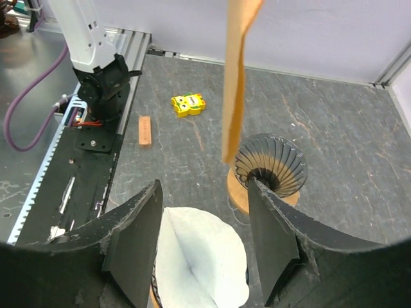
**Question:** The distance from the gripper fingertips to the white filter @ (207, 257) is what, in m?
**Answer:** Estimated at 0.164 m.

